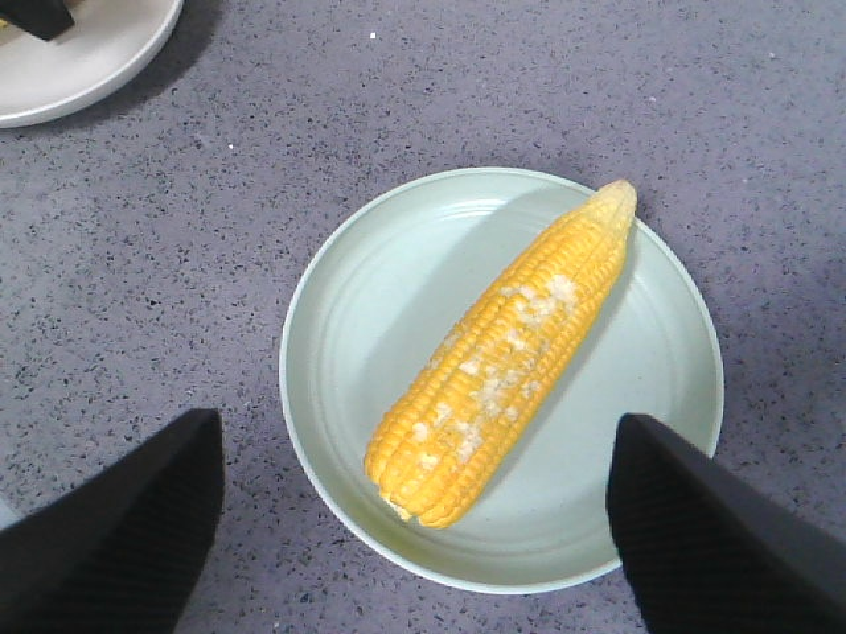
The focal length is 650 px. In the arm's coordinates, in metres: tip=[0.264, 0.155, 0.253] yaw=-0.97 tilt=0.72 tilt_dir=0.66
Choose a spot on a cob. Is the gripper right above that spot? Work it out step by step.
Cob: at (502, 363)
Where the gripper would land: (432, 498)
Offset right in the image: about 0.027 m
Offset up in the image: about 0.050 m
Image right, in the arm's axes = (cos(yaw), sin(yaw)) = (cos(-0.97), sin(-0.97)) = (0.565, -0.825)
Image up, in the arm's axes = (-sin(yaw), cos(yaw)) = (0.825, 0.565)
Move = offset right * image right + offset up * image up = 0.027 * (0.565, -0.825) + 0.050 * (0.825, 0.565) = (0.057, 0.006) m
New position = tip + move = (0.264, 0.155) + (0.057, 0.006) = (0.321, 0.161) m
Distance to move = sqrt(0.057^2 + 0.006^2) = 0.057 m
Lined up (within 0.02 m)? 0.057 >= 0.02, so no
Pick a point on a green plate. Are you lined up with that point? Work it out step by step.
Green plate: at (385, 292)
Where the gripper would land: (432, 498)
Offset right in the image: about -0.025 m
Offset up in the image: about 0.097 m
Image right, in the arm's axes = (cos(yaw), sin(yaw)) = (cos(-0.97), sin(-0.97)) = (0.565, -0.825)
Image up, in the arm's axes = (-sin(yaw), cos(yaw)) = (0.825, 0.565)
Move = offset right * image right + offset up * image up = -0.025 * (0.565, -0.825) + 0.097 * (0.825, 0.565) = (0.066, 0.075) m
New position = tip + move = (0.264, 0.155) + (0.066, 0.075) = (0.330, 0.230) m
Distance to move = sqrt(0.066^2 + 0.075^2) = 0.100 m
Lined up (within 0.02 m)? 0.100 >= 0.02, so no
